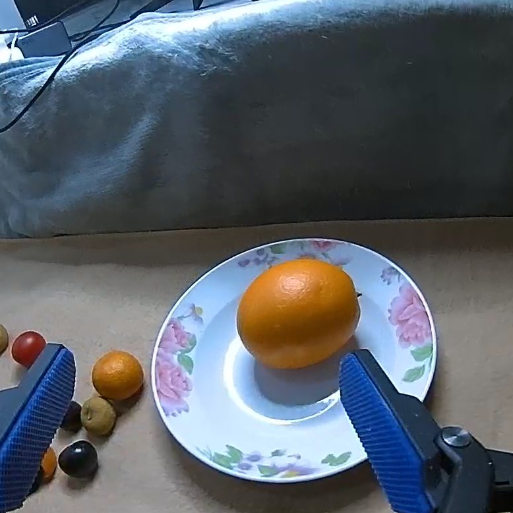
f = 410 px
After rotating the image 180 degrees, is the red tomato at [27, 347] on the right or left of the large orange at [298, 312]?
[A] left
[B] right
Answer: B
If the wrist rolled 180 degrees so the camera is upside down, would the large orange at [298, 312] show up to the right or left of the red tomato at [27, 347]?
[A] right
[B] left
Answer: B
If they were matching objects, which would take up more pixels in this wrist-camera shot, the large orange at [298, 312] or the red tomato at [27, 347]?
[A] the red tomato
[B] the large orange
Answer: B
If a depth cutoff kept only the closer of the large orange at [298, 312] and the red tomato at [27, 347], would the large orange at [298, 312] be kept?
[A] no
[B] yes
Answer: B
